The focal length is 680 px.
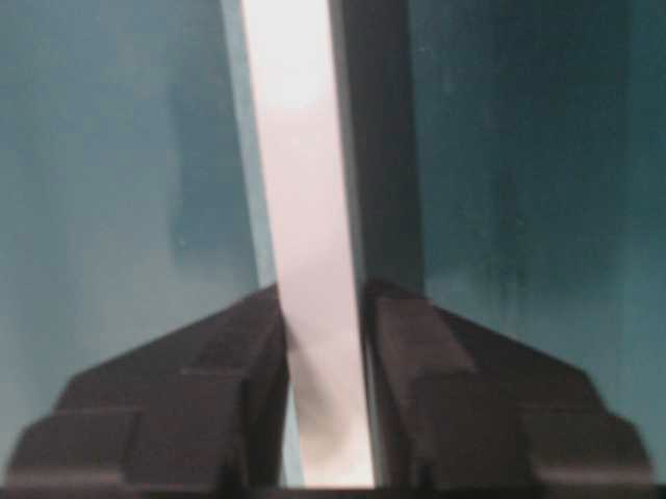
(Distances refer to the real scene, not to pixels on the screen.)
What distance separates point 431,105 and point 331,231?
5.6cm

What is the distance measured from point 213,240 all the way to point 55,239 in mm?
43

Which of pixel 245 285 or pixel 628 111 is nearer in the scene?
pixel 628 111

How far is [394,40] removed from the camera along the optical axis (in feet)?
0.534

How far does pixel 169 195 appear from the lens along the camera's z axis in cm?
17.8

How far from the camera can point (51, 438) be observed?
0.077 m

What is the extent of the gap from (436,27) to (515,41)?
0.019 metres

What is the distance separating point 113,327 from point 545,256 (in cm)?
11.9

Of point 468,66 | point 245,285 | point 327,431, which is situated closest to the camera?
point 327,431

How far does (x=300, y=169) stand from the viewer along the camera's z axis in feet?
0.412

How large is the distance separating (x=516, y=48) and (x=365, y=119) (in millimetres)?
39

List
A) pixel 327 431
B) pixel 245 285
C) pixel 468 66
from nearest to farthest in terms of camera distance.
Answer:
pixel 327 431 → pixel 468 66 → pixel 245 285

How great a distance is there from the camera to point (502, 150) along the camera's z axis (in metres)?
0.168

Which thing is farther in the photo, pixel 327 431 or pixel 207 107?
pixel 207 107

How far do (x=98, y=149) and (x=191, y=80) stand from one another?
0.031 meters

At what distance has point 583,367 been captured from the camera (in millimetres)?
182

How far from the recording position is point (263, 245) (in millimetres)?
180

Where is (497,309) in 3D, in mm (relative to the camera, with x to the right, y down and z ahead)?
(45, 13, 180)

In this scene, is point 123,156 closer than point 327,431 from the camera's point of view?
No

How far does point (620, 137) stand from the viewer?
0.542ft

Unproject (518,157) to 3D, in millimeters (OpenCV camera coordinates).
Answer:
(47, -25, 169)

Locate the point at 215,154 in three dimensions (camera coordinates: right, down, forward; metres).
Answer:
(-0.029, -0.027, 0.174)

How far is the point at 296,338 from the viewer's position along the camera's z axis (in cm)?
13.6
